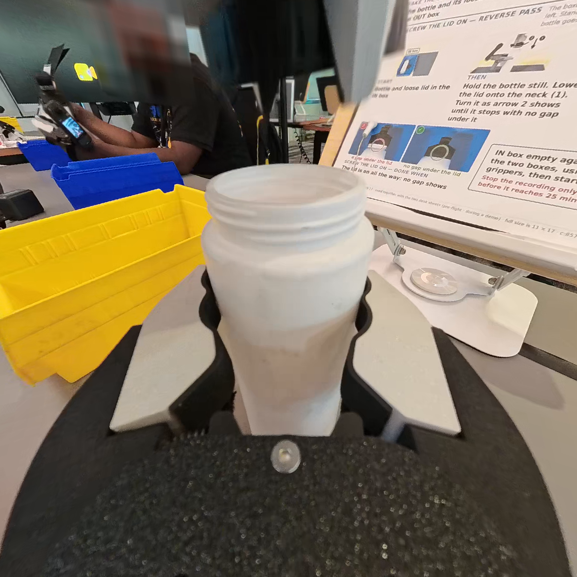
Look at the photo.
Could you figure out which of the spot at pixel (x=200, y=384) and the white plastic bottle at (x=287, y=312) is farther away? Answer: The white plastic bottle at (x=287, y=312).
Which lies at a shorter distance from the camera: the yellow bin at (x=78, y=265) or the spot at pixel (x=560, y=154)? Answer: The spot at pixel (x=560, y=154).
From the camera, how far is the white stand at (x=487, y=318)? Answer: 30.1 centimeters.
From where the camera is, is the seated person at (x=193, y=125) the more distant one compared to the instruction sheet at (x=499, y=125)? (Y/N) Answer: Y.
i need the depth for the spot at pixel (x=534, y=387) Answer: 23.4 centimeters.
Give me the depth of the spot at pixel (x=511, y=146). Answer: 20.2 centimeters.
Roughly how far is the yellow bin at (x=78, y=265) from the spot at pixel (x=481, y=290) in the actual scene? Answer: 59.1 centimeters.
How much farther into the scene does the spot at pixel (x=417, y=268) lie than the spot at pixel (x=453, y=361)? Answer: 31.1 centimeters.
